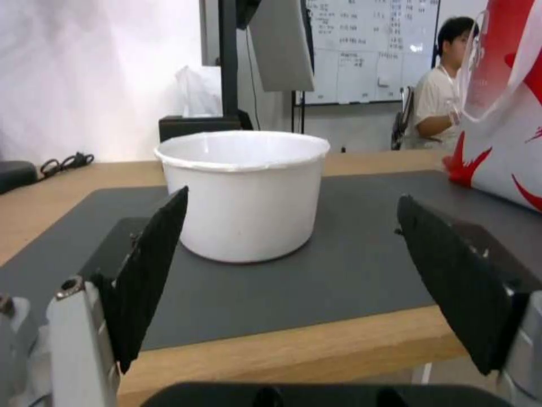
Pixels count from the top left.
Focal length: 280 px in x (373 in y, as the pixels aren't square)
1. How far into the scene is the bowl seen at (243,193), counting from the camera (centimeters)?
It's 29.5 centimeters away.
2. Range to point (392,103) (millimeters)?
3277 millimeters.
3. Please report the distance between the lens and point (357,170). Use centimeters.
Somewhere near 68.3 centimeters.
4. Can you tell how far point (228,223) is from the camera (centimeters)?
Approximately 30.9 centimeters.
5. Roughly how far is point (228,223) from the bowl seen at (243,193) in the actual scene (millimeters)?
About 33 millimeters, straight-line.
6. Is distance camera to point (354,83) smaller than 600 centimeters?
Yep
